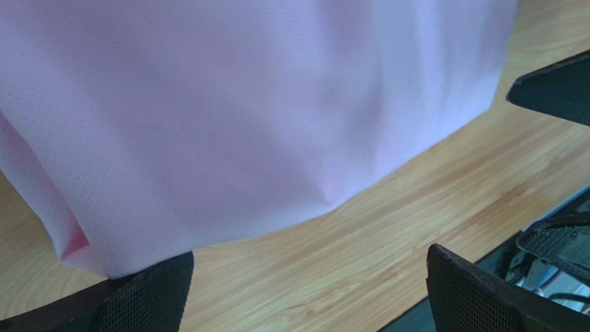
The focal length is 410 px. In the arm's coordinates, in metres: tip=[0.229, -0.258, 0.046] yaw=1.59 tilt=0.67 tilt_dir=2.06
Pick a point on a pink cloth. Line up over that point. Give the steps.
Pink cloth: pixel (69, 55)
Where the gripper would land: (278, 222)
Error right in the image: about -0.055 m
Error up in the image: about 0.071 m
Image right, in the arm's axes = (cos(yaw), sin(yaw)) = (cos(1.59), sin(1.59)) = (-0.019, 1.000)
Image up, in the arm's axes = (-sin(yaw), cos(yaw)) = (-1.000, -0.019)
Move = error right * image right + error up * image up = -0.055 * (-0.019, 1.000) + 0.071 * (-1.000, -0.019) = (-0.070, -0.056) m
New position = tip + move = (0.229, -0.258) + (-0.070, -0.056) = (0.159, -0.314) m
Distance to move = sqrt((-0.070)^2 + (-0.056)^2) = 0.090 m
Lined up before moving (within 0.02 m)? 0.090 >= 0.02, so no
